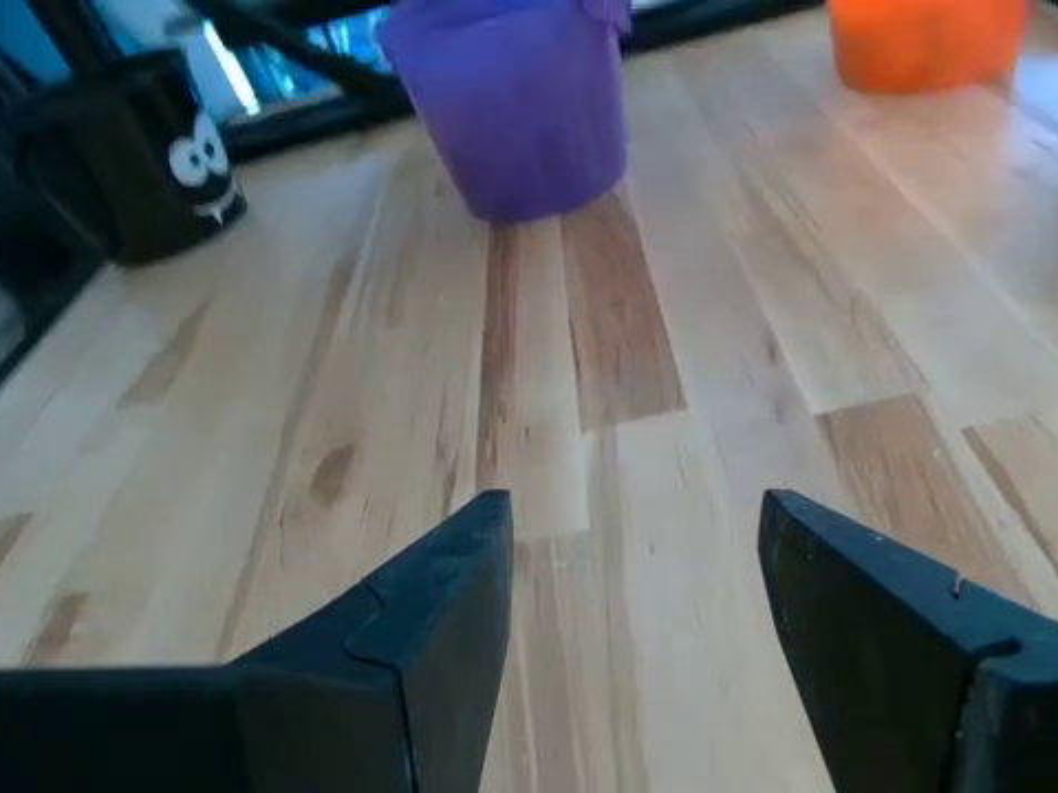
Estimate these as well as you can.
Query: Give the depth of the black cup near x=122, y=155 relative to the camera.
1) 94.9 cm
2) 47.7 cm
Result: 2) 47.7 cm
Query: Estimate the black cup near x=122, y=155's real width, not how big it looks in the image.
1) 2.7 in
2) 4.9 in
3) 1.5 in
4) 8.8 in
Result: 2) 4.9 in
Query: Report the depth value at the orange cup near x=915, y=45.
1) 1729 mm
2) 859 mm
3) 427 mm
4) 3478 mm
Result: 3) 427 mm
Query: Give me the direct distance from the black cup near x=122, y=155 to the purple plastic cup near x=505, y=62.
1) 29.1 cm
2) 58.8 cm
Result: 1) 29.1 cm
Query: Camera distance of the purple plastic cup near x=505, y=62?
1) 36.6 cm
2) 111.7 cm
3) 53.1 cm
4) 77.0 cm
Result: 1) 36.6 cm
